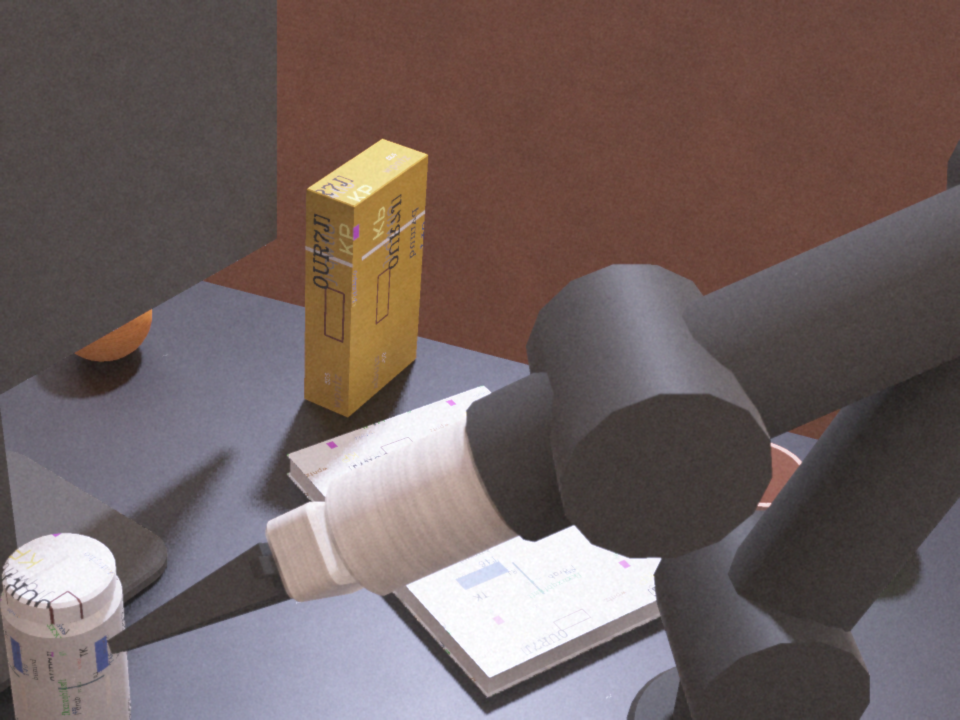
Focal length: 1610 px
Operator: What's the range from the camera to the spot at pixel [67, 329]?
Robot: 96 cm
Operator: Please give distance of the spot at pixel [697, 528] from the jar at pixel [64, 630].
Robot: 34 cm
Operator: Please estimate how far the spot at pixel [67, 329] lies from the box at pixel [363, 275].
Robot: 21 cm
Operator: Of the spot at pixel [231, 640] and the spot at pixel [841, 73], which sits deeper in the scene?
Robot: The spot at pixel [841, 73]
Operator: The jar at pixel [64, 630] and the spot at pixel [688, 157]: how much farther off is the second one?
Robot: 66 cm
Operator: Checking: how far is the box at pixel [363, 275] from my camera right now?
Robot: 109 cm
